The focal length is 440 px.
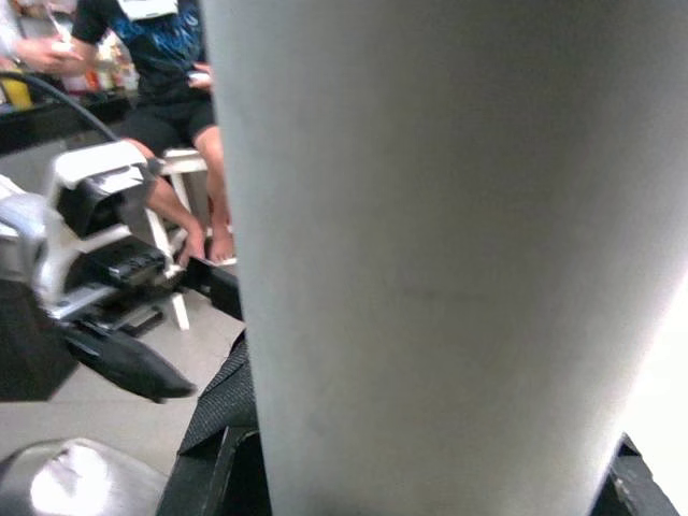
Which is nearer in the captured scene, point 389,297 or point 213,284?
point 389,297

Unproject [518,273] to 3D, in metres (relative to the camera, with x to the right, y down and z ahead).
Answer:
(0.019, 0.002, 0.047)

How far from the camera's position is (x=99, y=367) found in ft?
0.759

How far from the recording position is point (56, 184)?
0.225 metres

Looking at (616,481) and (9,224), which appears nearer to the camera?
(616,481)

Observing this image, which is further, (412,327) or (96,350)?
(96,350)

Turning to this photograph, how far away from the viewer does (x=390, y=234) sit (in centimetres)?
4.7

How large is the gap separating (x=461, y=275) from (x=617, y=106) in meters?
0.022

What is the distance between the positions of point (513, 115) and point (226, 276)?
250 mm

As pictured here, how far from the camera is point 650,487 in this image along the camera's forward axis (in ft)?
0.200

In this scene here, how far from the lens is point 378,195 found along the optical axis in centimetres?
4.6

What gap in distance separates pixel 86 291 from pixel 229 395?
0.682 feet

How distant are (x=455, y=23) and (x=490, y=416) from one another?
45 millimetres

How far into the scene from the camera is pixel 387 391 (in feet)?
0.181

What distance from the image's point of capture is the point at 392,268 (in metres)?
0.049

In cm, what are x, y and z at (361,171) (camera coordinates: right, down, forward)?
(0.2, -0.9, 4.6)

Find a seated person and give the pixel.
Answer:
(162, 65)

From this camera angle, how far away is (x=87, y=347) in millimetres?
230
